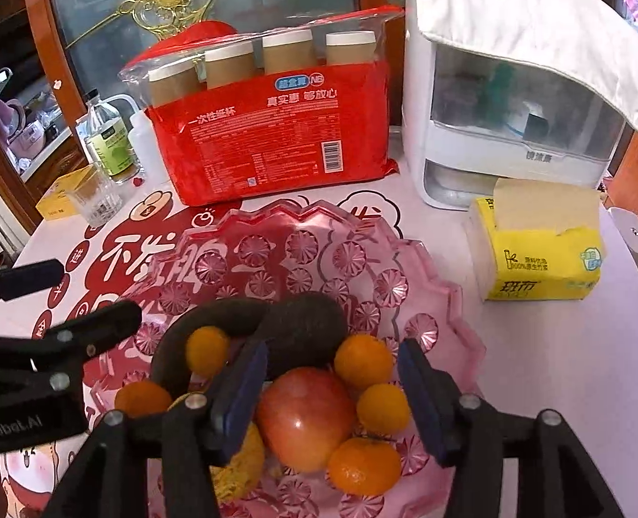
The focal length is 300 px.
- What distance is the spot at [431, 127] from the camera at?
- 23.1 cm.
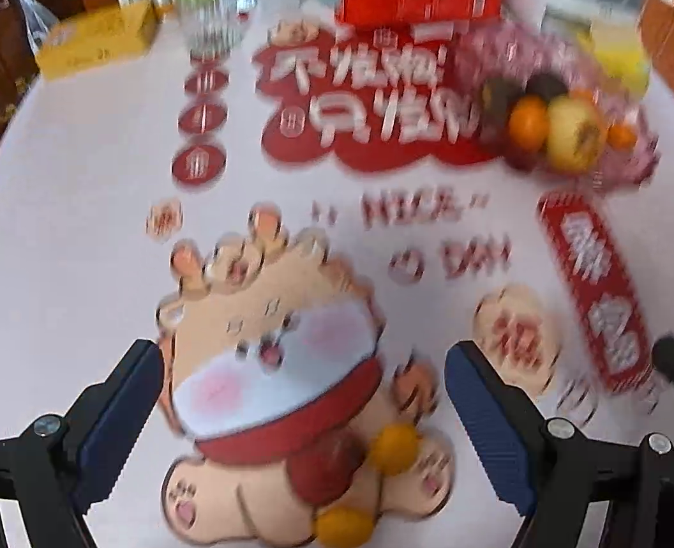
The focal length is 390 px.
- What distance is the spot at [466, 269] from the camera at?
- 31.3 cm.
